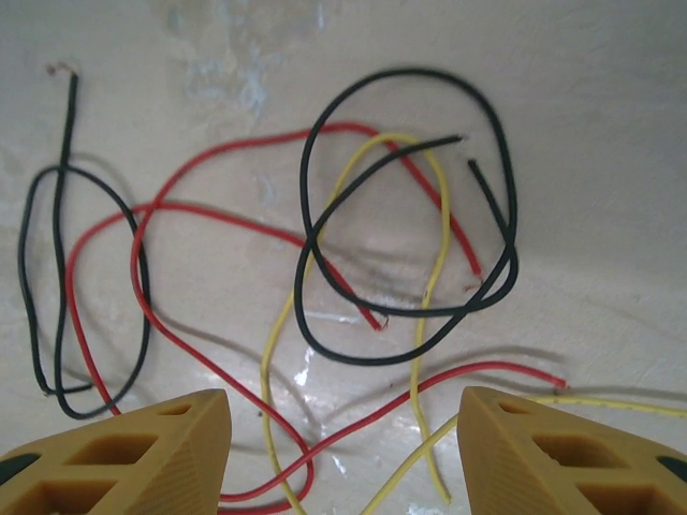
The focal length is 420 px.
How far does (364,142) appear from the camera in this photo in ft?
0.598

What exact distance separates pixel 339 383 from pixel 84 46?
20.6cm

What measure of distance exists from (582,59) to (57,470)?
0.199 meters

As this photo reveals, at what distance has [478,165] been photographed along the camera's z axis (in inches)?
6.80

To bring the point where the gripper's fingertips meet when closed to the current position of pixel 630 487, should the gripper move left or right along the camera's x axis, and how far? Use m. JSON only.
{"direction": "right", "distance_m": 0.040}

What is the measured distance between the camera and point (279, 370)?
19.9 centimetres

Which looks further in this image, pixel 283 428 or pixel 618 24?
pixel 283 428

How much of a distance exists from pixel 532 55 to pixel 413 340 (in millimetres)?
126

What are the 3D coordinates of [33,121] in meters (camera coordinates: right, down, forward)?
(-0.159, -0.069, 0.217)

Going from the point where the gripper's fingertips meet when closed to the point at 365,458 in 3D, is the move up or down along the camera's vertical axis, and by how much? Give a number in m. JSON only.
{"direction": "down", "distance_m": 0.060}

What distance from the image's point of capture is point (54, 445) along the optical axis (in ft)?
0.223

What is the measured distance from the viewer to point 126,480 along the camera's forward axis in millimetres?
59

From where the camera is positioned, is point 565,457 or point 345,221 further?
point 345,221

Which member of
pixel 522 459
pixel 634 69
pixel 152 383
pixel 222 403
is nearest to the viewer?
pixel 522 459

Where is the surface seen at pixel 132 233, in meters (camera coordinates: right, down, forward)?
(-0.104, -0.011, 0.210)

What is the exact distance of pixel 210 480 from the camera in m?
0.083

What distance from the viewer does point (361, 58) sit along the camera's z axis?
0.179 m

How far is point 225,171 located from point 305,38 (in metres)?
0.069

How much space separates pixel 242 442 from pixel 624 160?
208 mm

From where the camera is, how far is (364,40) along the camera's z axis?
0.179 m

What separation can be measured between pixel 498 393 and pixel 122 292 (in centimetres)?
19.2

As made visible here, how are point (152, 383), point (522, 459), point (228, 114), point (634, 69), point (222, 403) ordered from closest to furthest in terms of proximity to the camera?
point (522, 459), point (222, 403), point (634, 69), point (228, 114), point (152, 383)

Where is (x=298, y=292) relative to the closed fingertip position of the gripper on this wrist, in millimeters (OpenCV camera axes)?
(-19, -18, 90)

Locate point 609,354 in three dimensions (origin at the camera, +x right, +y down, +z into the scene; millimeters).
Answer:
(107, 40, 168)

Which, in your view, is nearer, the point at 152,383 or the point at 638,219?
the point at 638,219

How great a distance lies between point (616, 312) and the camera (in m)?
0.166

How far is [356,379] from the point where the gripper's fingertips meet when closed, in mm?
100
